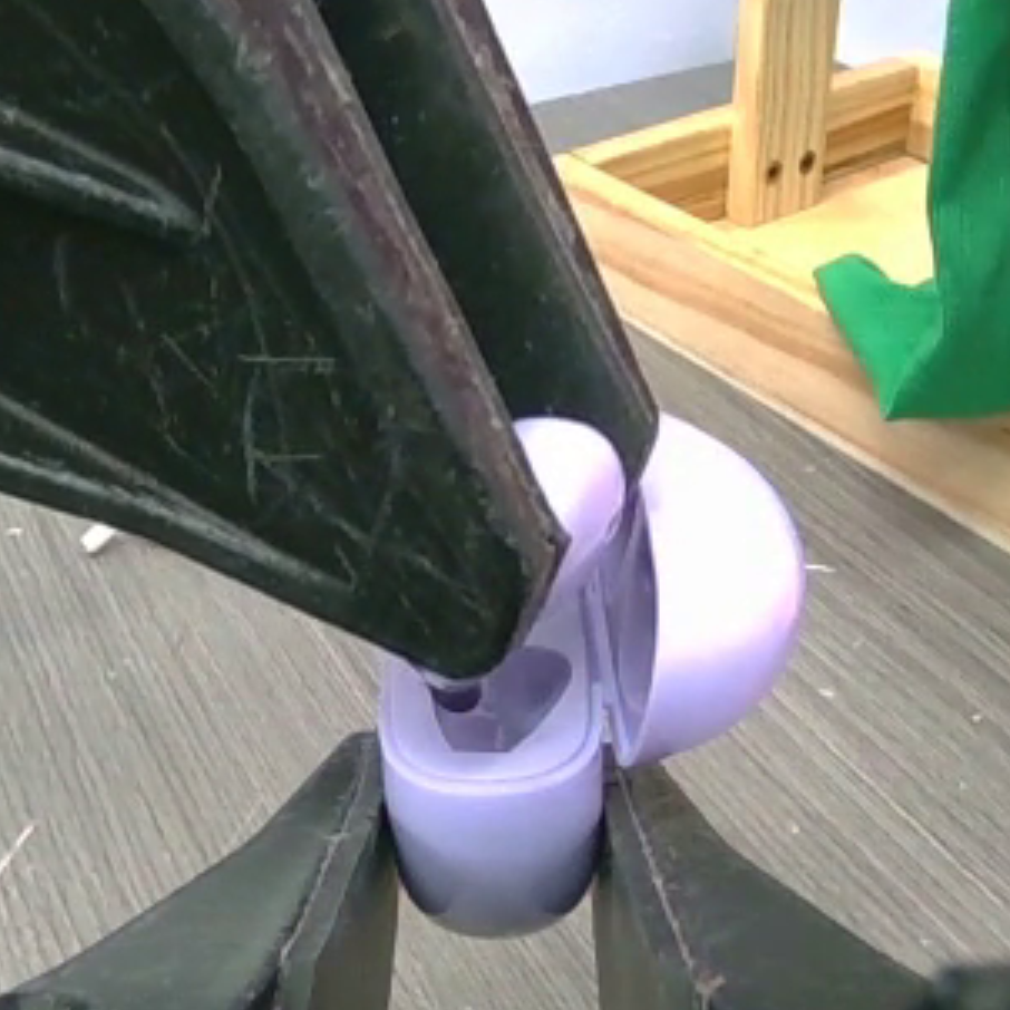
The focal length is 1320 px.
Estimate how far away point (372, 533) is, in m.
0.09
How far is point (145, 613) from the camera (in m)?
0.42
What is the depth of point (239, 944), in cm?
8.7
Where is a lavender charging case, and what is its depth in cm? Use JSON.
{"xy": [670, 623], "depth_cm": 10.9}
